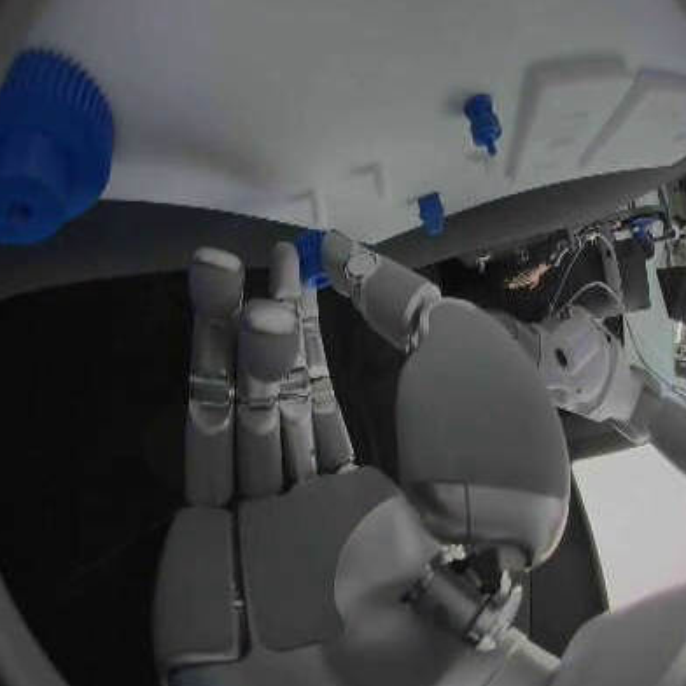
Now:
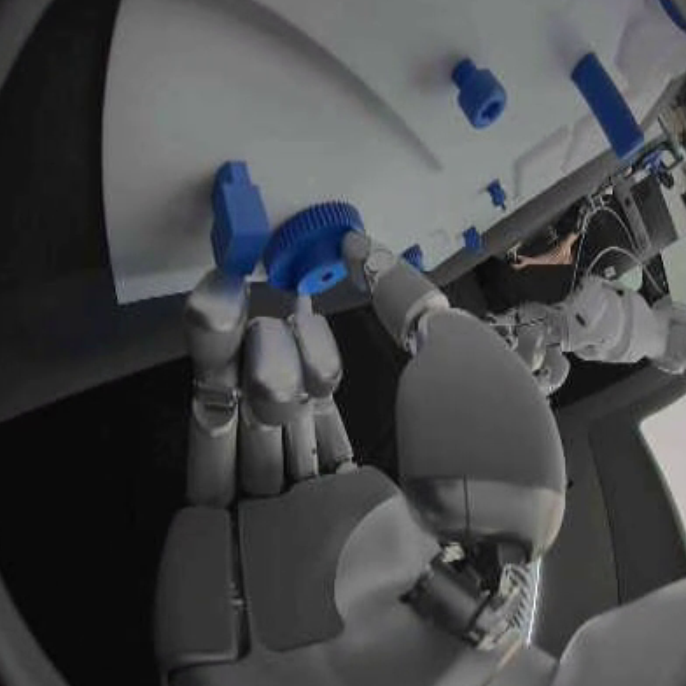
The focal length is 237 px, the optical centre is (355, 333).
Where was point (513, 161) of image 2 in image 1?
[525, 69]
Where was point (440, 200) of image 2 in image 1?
[355, 76]
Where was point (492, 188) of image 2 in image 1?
[481, 106]
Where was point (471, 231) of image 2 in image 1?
[432, 200]
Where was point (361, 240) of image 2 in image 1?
moved
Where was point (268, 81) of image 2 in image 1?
out of view
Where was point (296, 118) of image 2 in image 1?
out of view
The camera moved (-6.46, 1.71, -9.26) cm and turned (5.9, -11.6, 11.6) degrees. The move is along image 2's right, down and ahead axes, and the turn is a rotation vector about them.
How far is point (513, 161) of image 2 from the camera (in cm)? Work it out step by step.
Same point in image 1: (525, 69)
Lens distortion: too large to triangulate
Depth ~ 14.6 cm
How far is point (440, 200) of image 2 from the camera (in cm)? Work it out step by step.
Same point in image 1: (355, 76)
Lens distortion: too large to triangulate
Depth ~ 16.4 cm
